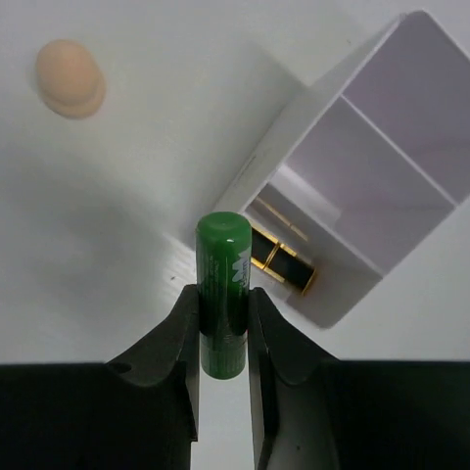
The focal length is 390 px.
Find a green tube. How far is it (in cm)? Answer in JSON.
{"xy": [223, 232], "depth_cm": 11.1}
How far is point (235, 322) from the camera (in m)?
0.128
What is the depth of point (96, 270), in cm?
26.5
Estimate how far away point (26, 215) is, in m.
0.251
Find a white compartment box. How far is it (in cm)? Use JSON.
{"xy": [378, 149], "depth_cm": 20.7}
